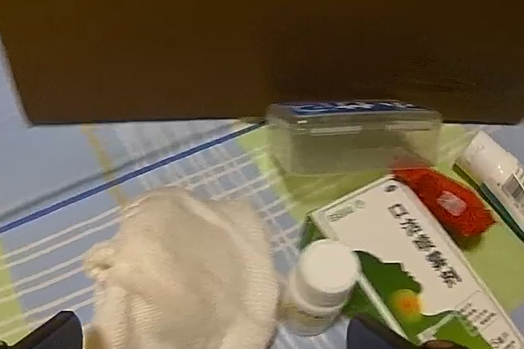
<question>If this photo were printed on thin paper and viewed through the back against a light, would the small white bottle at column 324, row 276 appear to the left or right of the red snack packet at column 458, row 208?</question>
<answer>Right.</answer>
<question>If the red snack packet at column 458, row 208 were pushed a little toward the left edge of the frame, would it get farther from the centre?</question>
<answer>No.</answer>
